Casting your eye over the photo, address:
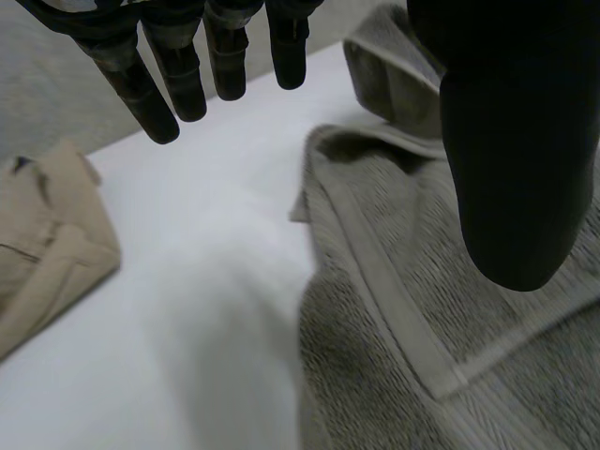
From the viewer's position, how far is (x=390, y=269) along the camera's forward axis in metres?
0.250

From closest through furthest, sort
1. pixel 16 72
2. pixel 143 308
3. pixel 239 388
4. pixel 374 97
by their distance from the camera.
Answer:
1. pixel 239 388
2. pixel 143 308
3. pixel 374 97
4. pixel 16 72

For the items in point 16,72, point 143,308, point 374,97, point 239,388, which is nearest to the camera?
point 239,388

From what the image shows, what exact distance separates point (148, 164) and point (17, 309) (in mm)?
295

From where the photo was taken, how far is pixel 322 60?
75.4cm

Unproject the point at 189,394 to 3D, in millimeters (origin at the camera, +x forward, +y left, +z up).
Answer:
(226, 69, -103)

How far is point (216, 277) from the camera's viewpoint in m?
0.297

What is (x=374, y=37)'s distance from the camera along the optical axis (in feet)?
1.144

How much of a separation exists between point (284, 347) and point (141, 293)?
0.464 ft

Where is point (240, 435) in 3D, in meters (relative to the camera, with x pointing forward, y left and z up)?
(0.199, 0.033, -0.113)

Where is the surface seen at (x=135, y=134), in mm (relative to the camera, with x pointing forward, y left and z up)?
(659, 298, 169)

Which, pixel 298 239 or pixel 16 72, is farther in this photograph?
pixel 16 72

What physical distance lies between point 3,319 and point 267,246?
0.660 ft

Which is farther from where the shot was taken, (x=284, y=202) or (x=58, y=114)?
(x=58, y=114)

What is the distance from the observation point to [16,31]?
0.529 metres

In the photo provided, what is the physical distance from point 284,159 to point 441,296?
26.0 centimetres

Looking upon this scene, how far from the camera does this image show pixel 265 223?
13.39 inches

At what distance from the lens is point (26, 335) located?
0.914ft

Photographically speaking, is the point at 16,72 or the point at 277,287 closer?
the point at 277,287

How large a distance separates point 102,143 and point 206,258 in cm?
45.9

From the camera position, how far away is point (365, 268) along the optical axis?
0.254 meters

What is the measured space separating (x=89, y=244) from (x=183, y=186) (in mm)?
149

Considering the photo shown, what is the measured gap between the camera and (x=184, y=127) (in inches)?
24.29
